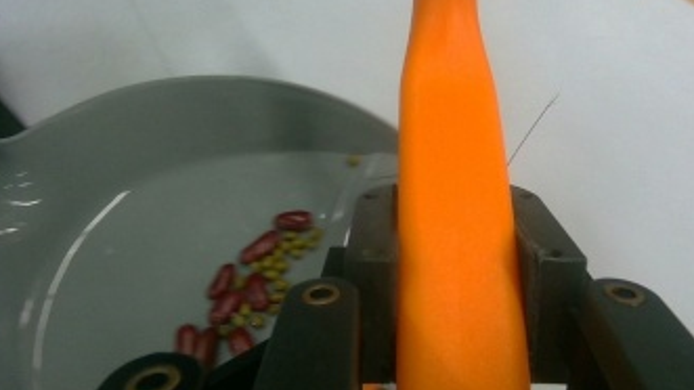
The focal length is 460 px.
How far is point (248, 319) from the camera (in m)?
0.170
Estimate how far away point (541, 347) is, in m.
0.079
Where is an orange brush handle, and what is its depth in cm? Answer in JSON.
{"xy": [462, 374], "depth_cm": 7.3}
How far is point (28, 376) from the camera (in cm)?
15.8
